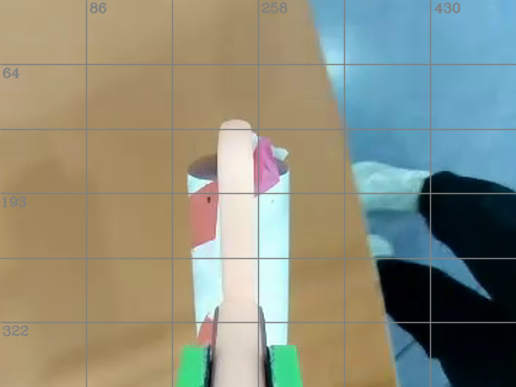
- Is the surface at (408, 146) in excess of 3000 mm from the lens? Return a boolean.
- False
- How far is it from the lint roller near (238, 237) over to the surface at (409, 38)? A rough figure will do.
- 1206 mm.
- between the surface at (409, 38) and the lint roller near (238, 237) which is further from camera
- The surface at (409, 38).
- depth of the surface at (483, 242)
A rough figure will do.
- 683 mm.
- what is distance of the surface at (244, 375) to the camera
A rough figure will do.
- 126 mm.
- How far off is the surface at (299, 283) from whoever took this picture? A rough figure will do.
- 377 mm.
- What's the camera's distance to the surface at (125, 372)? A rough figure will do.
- 356 mm.
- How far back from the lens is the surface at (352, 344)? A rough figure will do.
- 397 mm.
